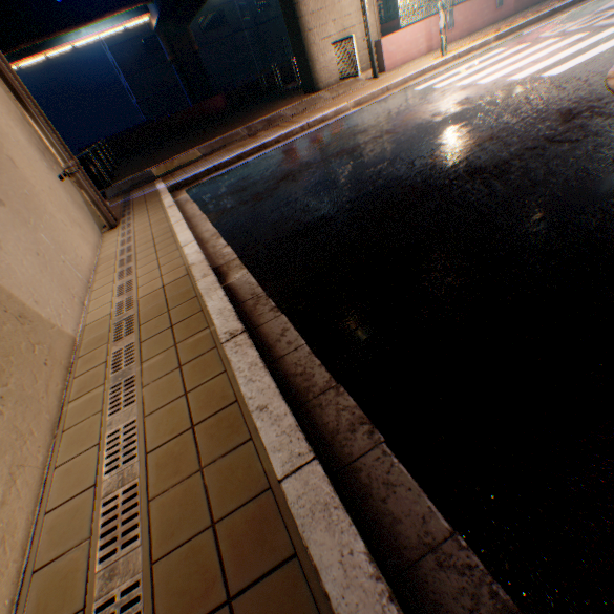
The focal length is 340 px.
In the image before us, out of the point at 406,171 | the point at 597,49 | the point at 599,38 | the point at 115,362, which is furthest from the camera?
the point at 599,38

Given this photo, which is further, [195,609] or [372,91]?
[372,91]

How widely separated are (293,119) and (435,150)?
7390mm

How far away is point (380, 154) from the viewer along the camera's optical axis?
6139mm

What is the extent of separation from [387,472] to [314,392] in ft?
2.48

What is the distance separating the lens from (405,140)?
6.34 meters

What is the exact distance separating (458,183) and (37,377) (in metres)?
4.88

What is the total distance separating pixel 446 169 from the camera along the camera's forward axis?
471 cm

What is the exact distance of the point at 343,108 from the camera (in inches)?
401

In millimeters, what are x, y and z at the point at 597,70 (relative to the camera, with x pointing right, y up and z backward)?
(4972, 4029, -5927)

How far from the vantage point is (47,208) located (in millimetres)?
5077

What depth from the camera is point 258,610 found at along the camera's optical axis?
133 cm

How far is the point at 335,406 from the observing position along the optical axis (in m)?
2.22

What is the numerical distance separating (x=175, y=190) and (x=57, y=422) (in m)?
7.89

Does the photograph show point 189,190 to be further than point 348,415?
Yes

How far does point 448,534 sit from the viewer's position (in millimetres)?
1495

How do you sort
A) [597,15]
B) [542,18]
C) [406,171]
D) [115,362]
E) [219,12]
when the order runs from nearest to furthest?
[115,362], [406,171], [597,15], [542,18], [219,12]

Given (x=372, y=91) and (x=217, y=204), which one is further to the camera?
(x=372, y=91)

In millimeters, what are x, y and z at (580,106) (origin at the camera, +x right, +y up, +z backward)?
(3914, 2856, -4933)

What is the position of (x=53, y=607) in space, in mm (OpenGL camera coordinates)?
(-1238, -1464, -1578)

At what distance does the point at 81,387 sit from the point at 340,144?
22.8 ft

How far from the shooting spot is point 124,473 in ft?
6.81

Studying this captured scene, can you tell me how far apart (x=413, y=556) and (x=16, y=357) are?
312 centimetres
